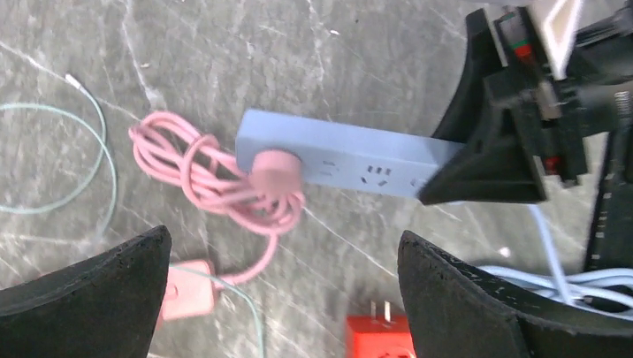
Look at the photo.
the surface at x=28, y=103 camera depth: 354 millimetres
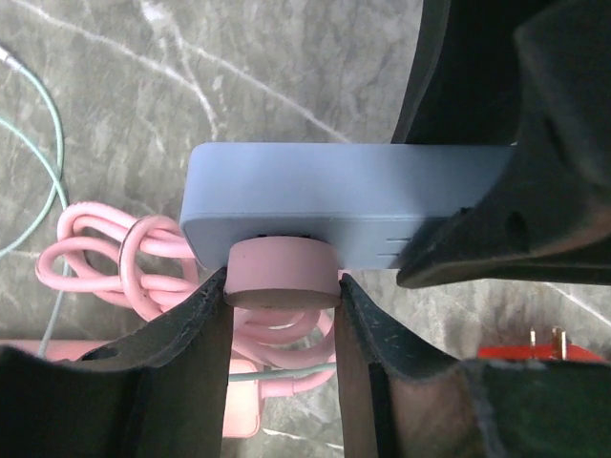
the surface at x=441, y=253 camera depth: 111 millimetres
